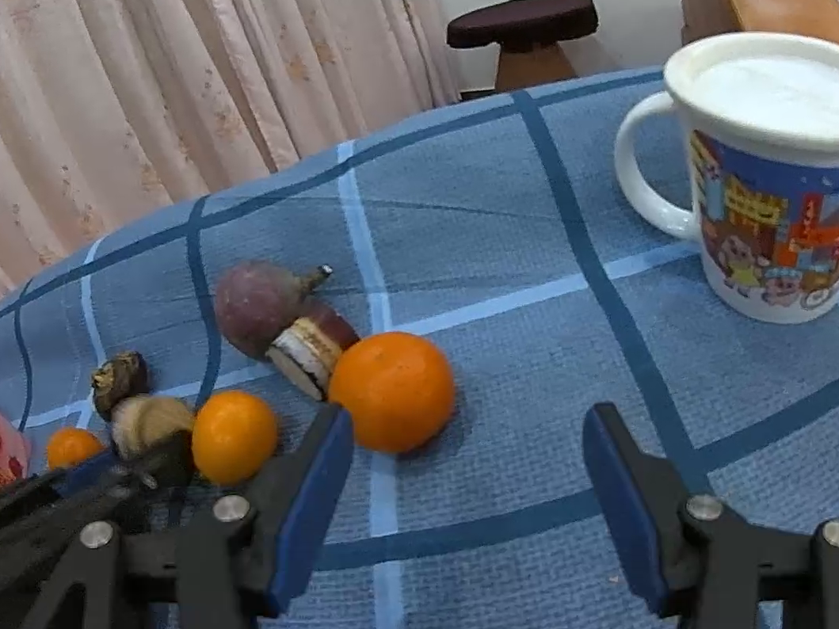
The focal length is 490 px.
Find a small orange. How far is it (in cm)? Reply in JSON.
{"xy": [392, 379], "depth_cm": 16.4}
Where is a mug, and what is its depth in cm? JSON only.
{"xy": [788, 183], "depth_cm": 12.4}
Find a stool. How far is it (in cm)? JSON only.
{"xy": [528, 29], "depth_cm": 161.4}
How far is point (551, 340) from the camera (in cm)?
20.2
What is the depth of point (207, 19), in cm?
107.2
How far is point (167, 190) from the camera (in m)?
1.11
